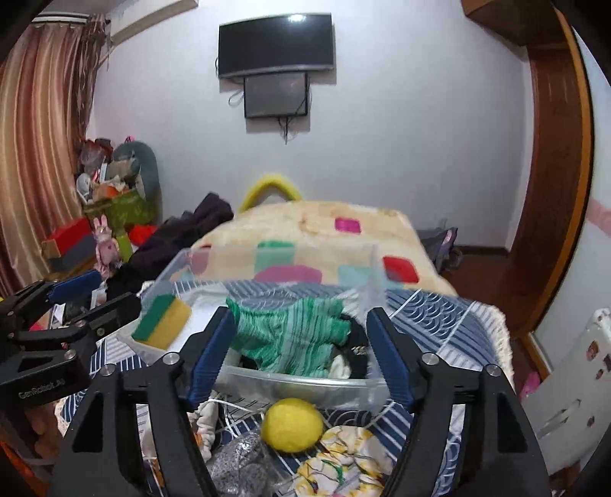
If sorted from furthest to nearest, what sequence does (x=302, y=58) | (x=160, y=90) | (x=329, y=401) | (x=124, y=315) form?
(x=160, y=90)
(x=302, y=58)
(x=329, y=401)
(x=124, y=315)

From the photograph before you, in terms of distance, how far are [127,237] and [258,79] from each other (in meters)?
1.156

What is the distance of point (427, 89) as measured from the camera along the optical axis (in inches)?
43.53

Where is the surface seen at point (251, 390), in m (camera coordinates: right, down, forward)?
(-0.040, 0.115, 0.173)

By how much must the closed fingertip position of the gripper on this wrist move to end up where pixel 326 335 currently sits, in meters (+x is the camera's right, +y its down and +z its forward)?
(0.021, 0.029, 0.056)

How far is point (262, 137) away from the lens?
4.555 ft

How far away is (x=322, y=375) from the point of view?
0.176 m

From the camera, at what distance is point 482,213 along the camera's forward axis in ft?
4.879

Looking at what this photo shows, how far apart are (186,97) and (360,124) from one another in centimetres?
120.7

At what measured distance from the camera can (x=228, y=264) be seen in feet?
0.988

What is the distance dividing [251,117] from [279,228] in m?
1.005

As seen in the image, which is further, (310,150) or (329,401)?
(310,150)

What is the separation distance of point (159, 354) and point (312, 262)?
0.633ft

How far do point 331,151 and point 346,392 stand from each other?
148.2 centimetres

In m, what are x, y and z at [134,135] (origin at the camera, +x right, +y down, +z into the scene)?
(-1.307, -0.940, 1.367)

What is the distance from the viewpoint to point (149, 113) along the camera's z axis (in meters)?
1.285

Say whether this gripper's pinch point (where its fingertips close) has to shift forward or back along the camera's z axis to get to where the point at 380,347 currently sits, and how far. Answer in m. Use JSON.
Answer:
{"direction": "back", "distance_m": 0.037}

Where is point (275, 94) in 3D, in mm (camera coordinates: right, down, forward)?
(-143, -957, 1182)

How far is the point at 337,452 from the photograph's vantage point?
13.1 cm

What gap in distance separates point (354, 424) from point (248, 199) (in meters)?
1.547

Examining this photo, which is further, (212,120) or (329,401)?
(212,120)

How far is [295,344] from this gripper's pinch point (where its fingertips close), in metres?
0.052

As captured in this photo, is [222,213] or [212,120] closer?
[222,213]

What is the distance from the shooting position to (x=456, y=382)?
60mm

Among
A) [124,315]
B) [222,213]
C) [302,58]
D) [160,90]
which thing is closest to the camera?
[124,315]

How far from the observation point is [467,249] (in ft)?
5.372

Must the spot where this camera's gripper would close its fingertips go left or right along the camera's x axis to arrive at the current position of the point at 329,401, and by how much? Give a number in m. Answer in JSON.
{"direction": "right", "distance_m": 0.023}
